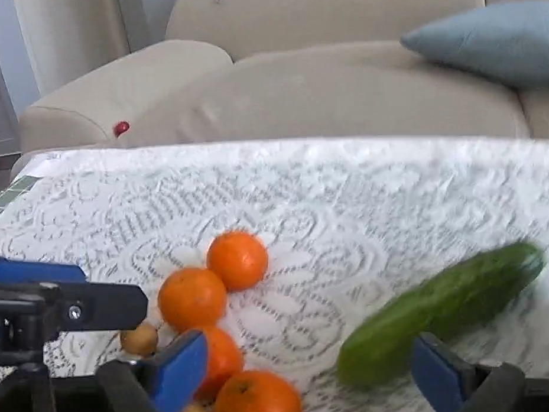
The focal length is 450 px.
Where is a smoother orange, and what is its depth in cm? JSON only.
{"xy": [192, 296], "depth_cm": 27.8}
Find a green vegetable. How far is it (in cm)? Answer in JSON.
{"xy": [471, 291], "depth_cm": 24.2}
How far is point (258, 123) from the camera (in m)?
0.654
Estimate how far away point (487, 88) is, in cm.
64.9
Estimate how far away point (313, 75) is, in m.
0.776
